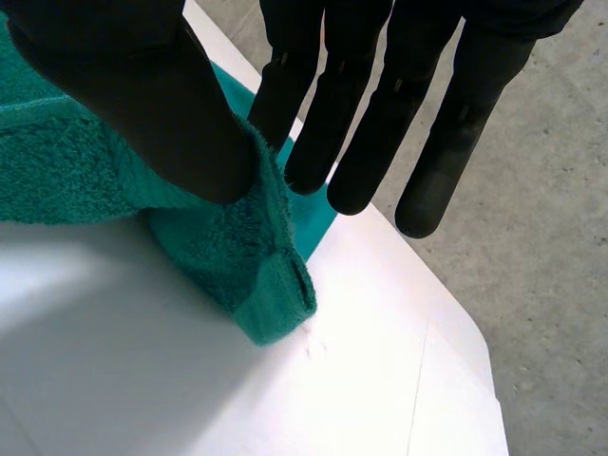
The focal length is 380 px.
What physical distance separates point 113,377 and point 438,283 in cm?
50.1

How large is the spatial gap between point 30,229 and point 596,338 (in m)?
0.68

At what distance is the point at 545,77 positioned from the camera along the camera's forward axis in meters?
0.49

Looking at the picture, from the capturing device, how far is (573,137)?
492mm

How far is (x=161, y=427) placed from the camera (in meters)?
0.16

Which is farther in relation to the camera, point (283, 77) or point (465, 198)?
point (465, 198)

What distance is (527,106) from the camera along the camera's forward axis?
19.80 inches

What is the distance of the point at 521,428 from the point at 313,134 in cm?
67.9

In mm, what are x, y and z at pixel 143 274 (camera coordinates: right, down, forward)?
(-80, 25, 192)

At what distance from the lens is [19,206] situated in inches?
6.14

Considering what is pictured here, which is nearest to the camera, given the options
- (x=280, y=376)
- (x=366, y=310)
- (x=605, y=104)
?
(x=280, y=376)

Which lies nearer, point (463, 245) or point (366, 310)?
point (366, 310)

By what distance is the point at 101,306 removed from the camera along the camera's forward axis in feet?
0.55

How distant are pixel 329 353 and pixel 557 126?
1.503 ft

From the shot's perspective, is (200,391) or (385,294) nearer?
(200,391)

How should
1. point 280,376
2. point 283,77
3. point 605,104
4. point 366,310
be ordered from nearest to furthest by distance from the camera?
point 283,77 → point 280,376 → point 366,310 → point 605,104

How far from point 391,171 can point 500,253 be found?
200 millimetres

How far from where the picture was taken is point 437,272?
0.59 meters

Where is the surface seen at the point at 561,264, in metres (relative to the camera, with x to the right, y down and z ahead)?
(0.371, 0.056, 0.527)

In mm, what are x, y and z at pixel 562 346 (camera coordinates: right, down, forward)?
(388, 180, 549)

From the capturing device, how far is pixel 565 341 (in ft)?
1.79

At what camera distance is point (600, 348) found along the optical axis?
53.3 centimetres

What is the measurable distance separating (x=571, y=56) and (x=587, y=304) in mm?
339
